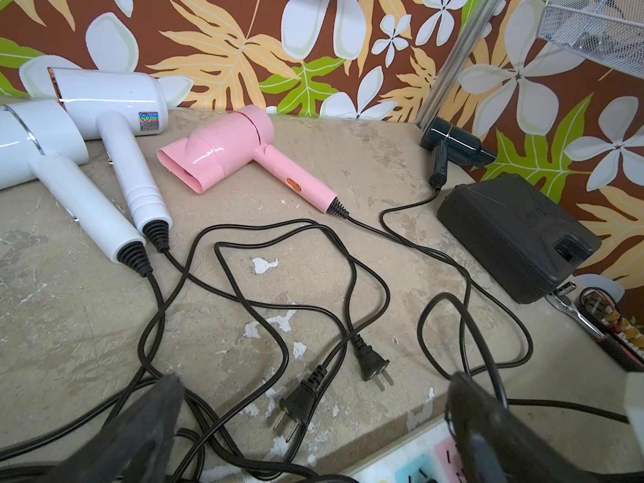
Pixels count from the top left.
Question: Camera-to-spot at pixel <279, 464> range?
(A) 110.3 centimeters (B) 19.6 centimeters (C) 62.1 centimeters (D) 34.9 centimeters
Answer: B

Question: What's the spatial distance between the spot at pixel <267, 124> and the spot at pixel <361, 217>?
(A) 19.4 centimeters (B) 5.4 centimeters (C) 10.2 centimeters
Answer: A

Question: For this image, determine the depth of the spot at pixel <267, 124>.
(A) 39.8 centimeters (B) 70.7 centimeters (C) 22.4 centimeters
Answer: A

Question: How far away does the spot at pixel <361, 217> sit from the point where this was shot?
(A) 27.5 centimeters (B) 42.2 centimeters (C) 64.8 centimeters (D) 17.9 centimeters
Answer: B

